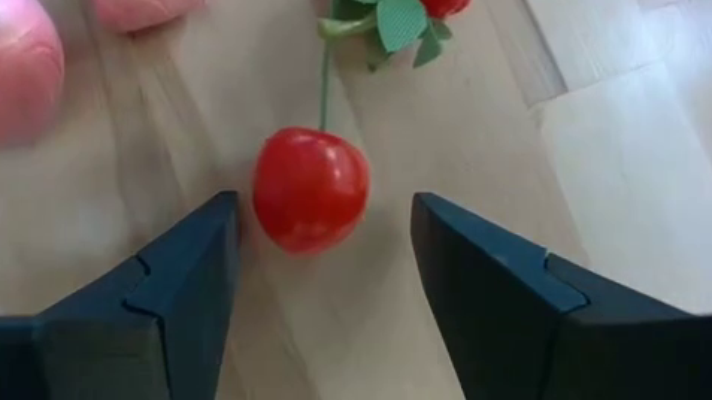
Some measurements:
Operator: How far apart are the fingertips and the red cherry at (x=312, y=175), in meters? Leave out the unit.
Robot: 0.018
